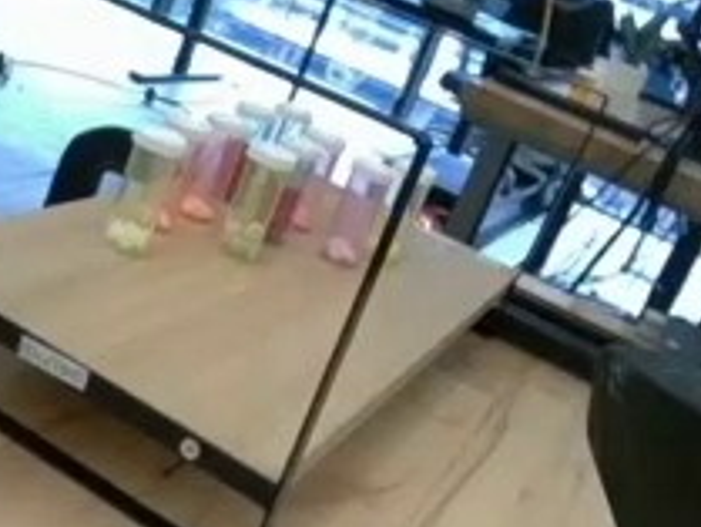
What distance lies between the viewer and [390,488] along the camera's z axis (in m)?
0.53

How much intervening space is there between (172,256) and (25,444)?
5.74 inches

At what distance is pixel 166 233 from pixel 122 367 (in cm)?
15.5

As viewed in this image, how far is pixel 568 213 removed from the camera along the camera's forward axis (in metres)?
2.18

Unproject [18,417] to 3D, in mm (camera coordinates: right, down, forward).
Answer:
(-139, 65, 443)

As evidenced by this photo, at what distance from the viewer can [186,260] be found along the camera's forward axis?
0.55m

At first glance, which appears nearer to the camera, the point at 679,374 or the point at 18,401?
the point at 679,374

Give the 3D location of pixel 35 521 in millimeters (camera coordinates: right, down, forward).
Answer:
(-117, 96, 392)

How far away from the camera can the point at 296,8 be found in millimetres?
3333

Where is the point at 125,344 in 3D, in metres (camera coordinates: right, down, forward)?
(-0.095, 0.034, 0.447)

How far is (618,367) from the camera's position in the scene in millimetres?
105

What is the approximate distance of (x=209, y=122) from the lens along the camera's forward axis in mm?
577

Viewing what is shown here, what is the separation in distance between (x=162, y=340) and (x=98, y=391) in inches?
1.92

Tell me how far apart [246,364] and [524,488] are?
194 millimetres

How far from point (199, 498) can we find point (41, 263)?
5.12 inches

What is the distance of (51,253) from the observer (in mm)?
495

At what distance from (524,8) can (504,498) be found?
2.37m

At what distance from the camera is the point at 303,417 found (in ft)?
1.45

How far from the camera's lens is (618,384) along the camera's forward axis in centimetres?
10.5
